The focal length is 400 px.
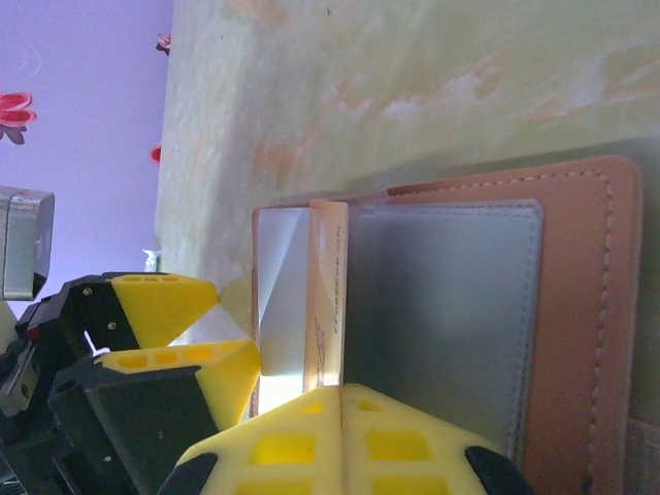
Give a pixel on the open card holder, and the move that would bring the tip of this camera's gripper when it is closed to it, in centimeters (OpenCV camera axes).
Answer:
(583, 310), offset (4.2, -2.6, -2.4)

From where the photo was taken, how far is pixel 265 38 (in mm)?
224

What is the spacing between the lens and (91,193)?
1.991 ft

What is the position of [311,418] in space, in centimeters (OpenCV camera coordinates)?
(-0.4, 3.2, 7.5)

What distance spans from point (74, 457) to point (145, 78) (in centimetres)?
62.9

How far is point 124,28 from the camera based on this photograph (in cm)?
60.7

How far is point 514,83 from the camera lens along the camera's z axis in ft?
0.281

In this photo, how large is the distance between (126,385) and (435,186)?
12.0 centimetres

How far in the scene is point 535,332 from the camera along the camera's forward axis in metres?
0.075

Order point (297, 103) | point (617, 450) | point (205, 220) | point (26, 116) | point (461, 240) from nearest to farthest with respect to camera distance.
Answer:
point (617, 450) < point (461, 240) < point (297, 103) < point (205, 220) < point (26, 116)

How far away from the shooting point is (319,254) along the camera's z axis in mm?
126

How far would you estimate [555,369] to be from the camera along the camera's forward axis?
0.071 m

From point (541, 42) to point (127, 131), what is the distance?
66.8 centimetres

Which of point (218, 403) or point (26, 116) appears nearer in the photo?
point (218, 403)

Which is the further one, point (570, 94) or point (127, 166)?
point (127, 166)

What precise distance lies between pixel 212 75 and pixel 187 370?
26.2 centimetres

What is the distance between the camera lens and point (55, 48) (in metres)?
0.568

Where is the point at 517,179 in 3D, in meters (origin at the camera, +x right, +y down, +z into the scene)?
(0.038, -0.014, 0.082)
